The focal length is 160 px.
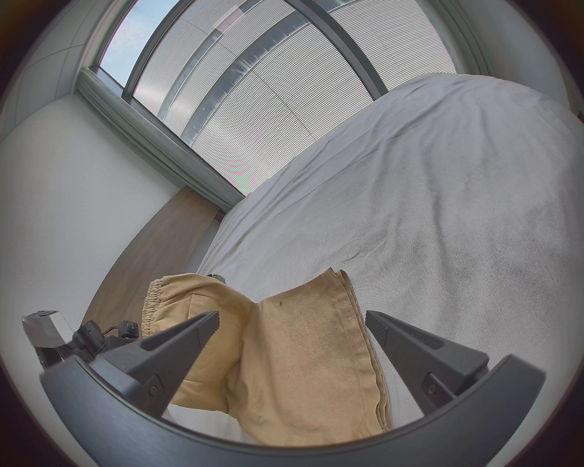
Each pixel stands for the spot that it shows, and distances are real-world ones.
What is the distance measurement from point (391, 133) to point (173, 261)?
1323 millimetres

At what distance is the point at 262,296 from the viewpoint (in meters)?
0.364

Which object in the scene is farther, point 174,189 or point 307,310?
point 174,189

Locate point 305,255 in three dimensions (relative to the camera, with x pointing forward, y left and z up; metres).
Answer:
(0.343, -0.031, -0.048)

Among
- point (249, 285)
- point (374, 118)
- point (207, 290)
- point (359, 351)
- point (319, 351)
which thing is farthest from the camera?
point (374, 118)

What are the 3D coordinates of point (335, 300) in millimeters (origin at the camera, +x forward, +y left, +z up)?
(226, -68, -102)

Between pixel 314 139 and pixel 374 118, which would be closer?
pixel 374 118

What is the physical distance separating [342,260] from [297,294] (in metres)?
0.102

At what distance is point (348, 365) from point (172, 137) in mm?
1724

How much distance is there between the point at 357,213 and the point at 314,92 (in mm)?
1084

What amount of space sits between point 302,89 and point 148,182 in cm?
142.7

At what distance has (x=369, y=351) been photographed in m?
0.152

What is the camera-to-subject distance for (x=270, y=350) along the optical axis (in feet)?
0.773

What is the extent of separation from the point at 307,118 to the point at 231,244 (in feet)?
3.306

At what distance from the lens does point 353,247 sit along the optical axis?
0.868 ft

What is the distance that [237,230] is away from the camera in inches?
32.69

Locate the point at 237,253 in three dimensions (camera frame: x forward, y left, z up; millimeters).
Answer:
(642, 228, -81)

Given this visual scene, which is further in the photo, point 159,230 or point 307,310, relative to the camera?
point 159,230

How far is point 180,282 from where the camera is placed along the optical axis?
21.5cm

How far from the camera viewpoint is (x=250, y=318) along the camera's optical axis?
0.978 ft

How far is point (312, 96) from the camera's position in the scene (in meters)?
0.882

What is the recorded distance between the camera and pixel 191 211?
118.6 centimetres

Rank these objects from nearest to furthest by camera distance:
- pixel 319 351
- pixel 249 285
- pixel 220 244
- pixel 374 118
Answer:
pixel 319 351, pixel 249 285, pixel 374 118, pixel 220 244
